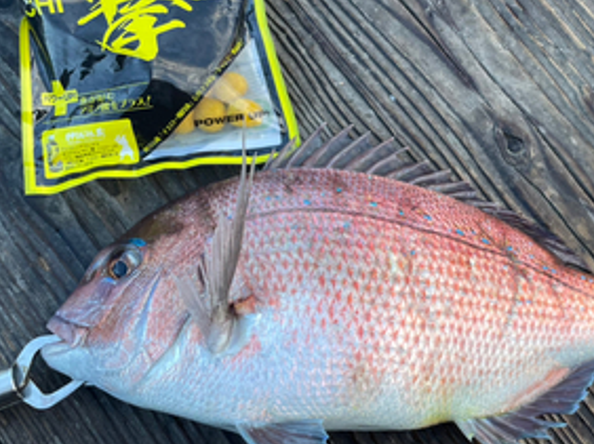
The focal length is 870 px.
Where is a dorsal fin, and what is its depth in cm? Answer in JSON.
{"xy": [416, 175], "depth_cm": 50.5}
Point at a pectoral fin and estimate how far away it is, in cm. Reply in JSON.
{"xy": [220, 278], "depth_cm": 42.1}
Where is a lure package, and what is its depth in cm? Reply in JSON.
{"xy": [135, 19], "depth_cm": 51.3}
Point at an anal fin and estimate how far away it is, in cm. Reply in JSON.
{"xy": [533, 413], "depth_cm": 49.0}
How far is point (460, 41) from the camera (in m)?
0.571
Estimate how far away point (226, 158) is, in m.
0.519
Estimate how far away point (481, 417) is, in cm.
48.5
